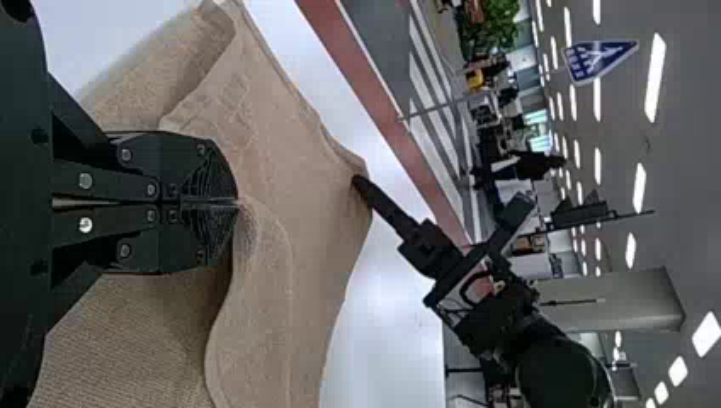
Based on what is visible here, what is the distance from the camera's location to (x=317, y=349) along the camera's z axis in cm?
39.9

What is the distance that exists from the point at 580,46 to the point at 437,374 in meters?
3.314

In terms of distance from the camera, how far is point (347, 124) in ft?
1.958

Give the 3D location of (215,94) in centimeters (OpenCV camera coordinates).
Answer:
(-12.5, -9.3, 31.5)

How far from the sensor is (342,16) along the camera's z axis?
2934 millimetres

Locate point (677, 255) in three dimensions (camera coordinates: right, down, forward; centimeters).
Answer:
(404.0, 68.2, 464.6)

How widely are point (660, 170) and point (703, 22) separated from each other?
2.043 metres

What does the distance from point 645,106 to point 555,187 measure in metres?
2.931

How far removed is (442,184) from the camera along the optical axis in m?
4.861

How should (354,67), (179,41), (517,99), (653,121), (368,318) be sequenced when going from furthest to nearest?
(517,99)
(653,121)
(354,67)
(368,318)
(179,41)

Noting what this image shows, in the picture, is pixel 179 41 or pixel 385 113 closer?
pixel 179 41

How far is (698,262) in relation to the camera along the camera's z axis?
422.0cm

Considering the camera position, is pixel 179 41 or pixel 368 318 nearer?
pixel 179 41

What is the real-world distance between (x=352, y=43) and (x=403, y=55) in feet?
5.446

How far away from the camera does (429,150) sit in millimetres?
4543

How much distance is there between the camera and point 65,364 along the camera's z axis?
19.8 centimetres

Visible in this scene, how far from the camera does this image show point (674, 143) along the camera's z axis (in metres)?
4.255
